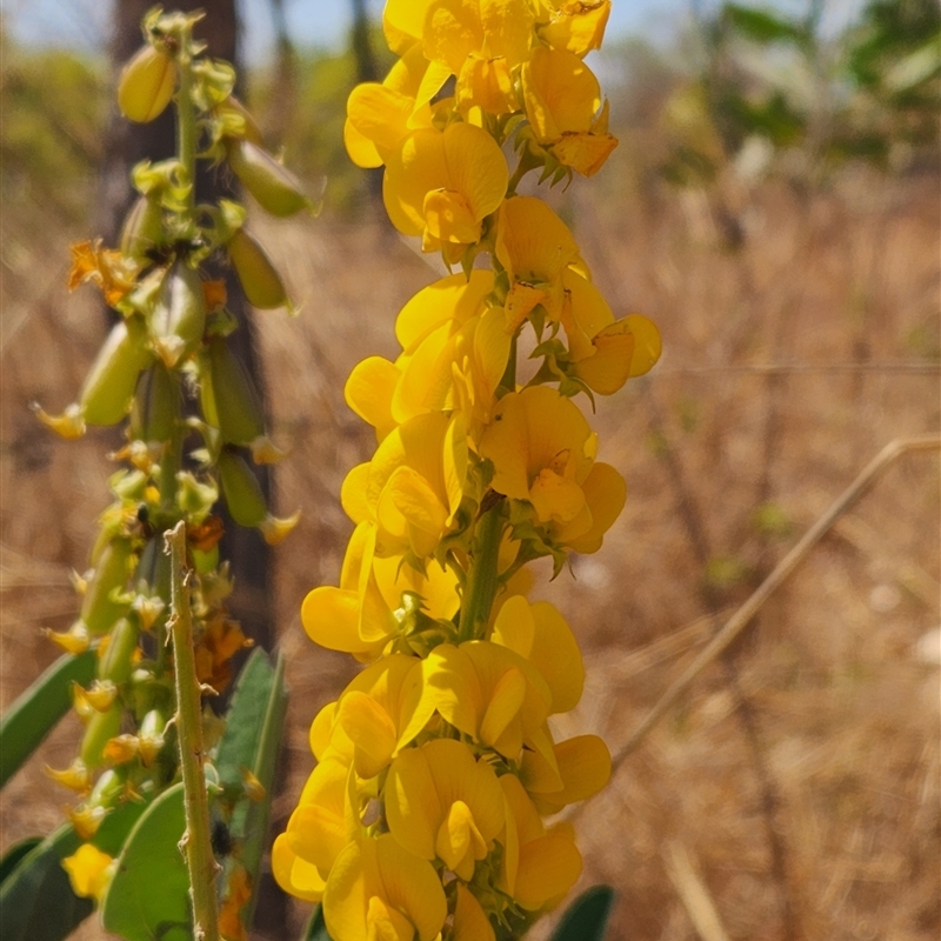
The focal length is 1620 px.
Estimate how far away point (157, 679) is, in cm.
33.3
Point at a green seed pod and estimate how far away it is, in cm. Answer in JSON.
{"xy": [114, 373], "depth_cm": 34.7}
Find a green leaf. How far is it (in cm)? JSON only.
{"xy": [254, 753], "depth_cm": 37.3}
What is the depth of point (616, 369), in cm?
29.3
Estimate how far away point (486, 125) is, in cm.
29.4
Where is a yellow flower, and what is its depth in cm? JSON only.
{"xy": [372, 598], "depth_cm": 29.9}
